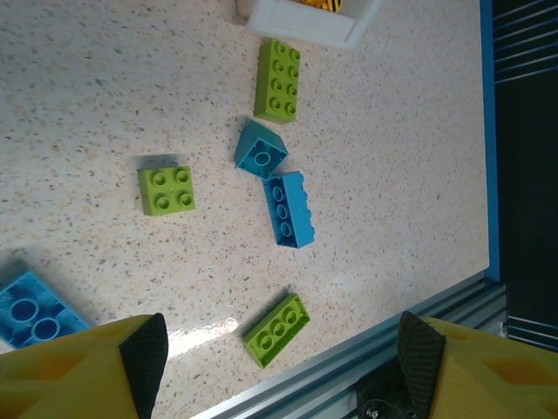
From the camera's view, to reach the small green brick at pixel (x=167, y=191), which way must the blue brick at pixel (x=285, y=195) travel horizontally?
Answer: left
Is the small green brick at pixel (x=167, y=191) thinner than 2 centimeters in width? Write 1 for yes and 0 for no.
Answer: 0
